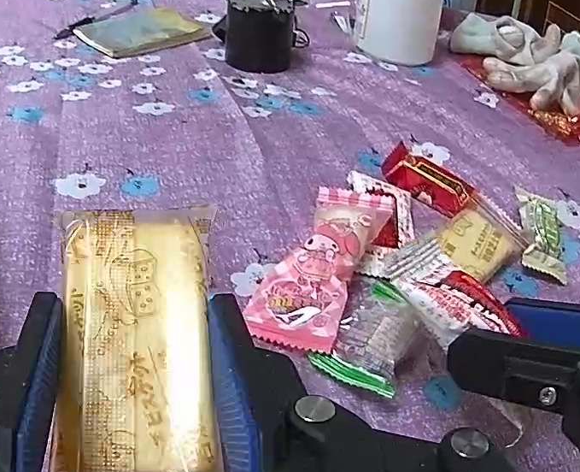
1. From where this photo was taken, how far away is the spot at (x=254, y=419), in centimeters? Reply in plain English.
The camera is separated from the spot at (x=254, y=419) by 8.4 centimeters.
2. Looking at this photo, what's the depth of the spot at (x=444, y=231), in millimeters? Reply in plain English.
Along the camera's viewing axis, the spot at (x=444, y=231) is 264 millimeters out.
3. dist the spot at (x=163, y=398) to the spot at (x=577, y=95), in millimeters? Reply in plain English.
The distance from the spot at (x=163, y=398) to the spot at (x=577, y=95) is 493 millimeters.
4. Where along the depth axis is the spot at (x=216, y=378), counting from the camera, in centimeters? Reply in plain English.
Seen from the camera, the spot at (x=216, y=378) lies at a depth of 10.8 centimeters.
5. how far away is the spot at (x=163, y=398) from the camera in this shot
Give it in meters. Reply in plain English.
Seen from the camera, the spot at (x=163, y=398) lies at a depth of 0.109 meters.
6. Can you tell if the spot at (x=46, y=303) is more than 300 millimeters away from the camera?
no
